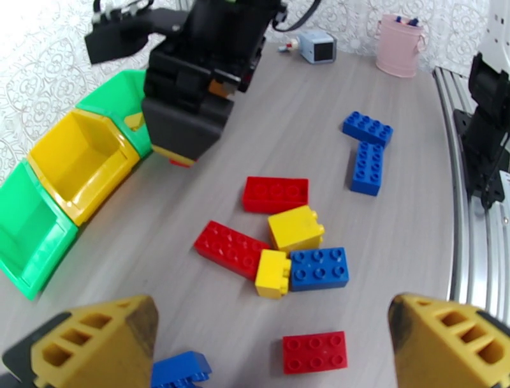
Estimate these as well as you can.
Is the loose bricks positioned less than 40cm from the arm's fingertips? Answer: yes
